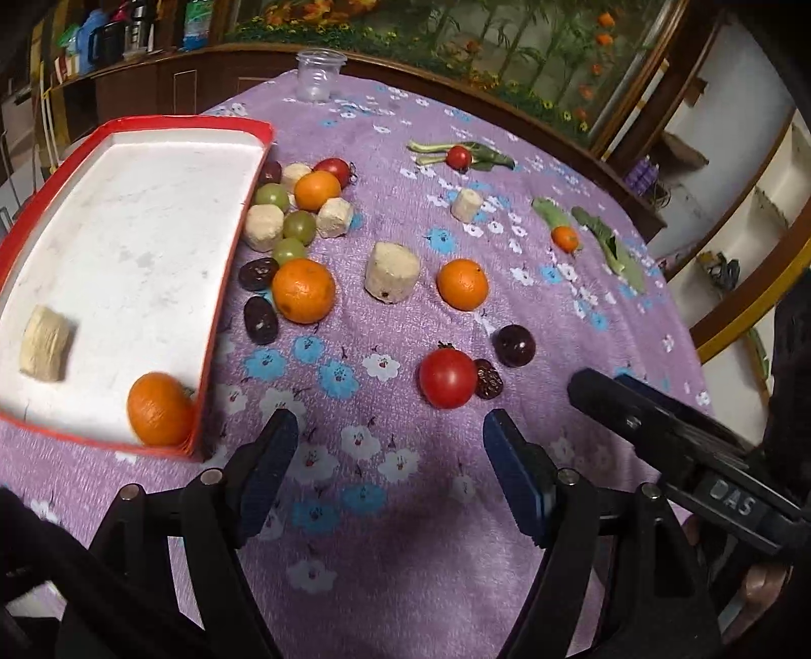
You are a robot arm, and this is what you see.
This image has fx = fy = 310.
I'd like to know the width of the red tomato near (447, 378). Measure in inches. 1.3 inches
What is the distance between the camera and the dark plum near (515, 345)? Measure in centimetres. 19.4 centimetres
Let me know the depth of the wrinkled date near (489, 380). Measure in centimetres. 17.7 centimetres
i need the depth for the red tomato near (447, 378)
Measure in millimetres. 158 millimetres
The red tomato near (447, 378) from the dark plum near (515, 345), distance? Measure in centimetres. 6.5 centimetres
